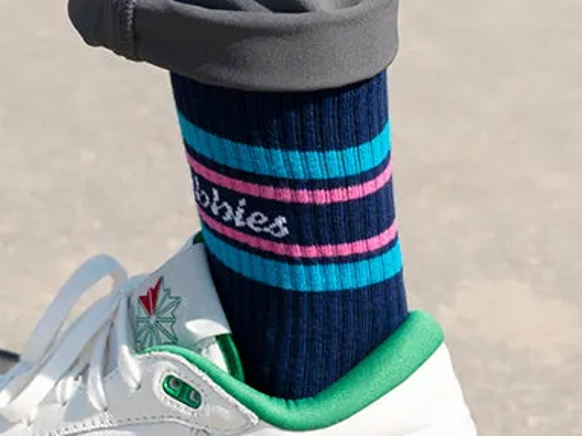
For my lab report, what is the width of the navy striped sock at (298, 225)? 8 cm
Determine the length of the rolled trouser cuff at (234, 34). 13 cm
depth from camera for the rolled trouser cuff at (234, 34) 129 cm
